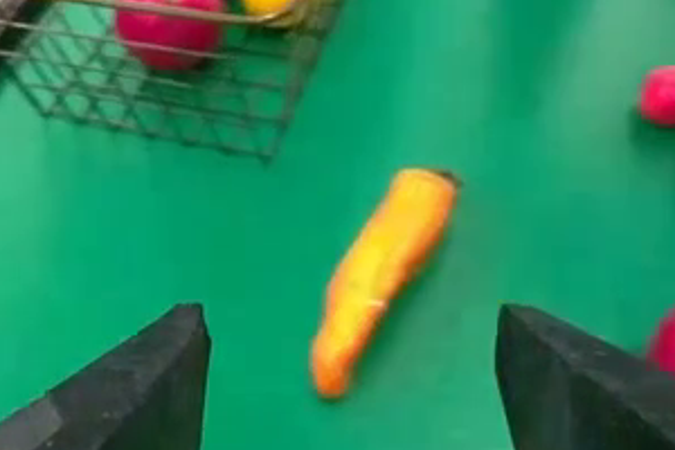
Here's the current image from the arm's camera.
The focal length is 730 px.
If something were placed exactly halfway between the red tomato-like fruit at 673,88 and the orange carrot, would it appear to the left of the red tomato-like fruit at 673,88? Yes
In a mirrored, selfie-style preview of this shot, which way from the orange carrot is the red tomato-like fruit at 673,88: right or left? Left
